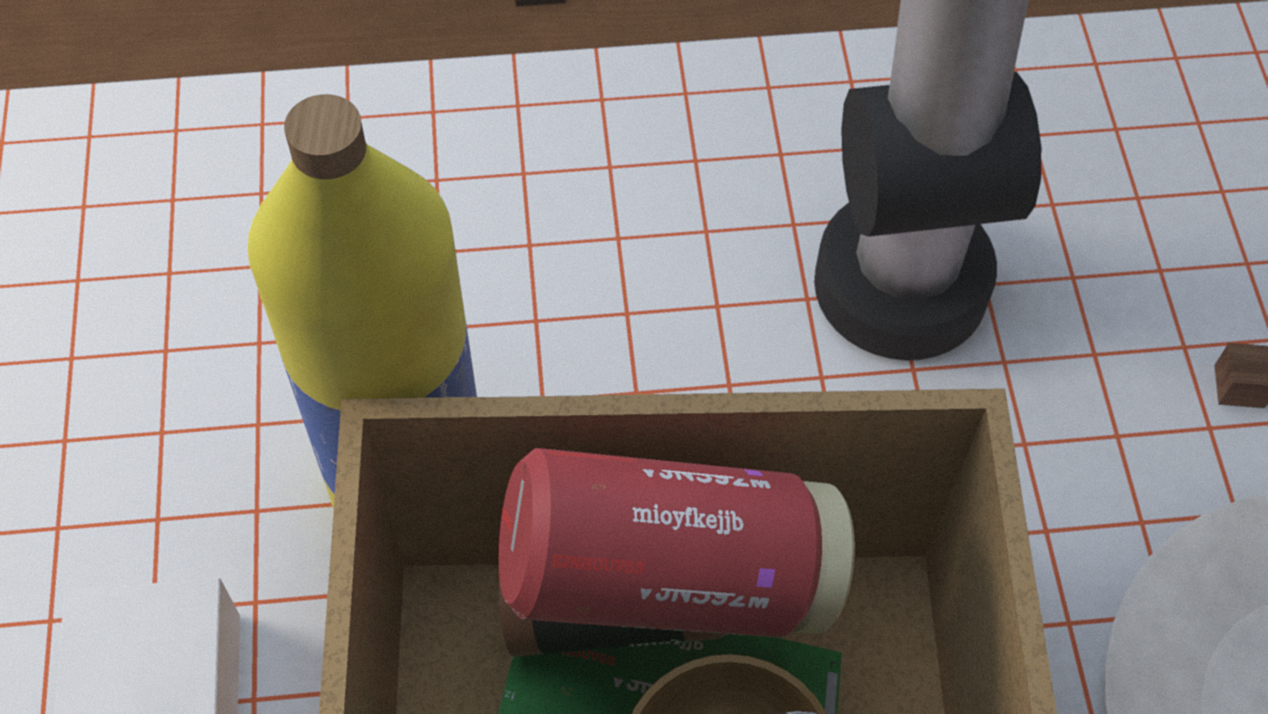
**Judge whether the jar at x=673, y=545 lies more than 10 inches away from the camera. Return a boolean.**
True

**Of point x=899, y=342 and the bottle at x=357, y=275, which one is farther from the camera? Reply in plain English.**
That's point x=899, y=342.

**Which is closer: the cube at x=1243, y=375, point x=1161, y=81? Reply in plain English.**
The cube at x=1243, y=375.

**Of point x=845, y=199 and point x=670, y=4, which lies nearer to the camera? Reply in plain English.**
Point x=845, y=199 is closer.

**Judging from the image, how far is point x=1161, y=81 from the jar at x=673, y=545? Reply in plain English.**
Around 21.9 inches, point to point.

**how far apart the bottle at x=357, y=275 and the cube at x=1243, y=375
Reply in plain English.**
20.3 inches

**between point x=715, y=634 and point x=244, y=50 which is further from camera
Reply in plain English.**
That would be point x=244, y=50.

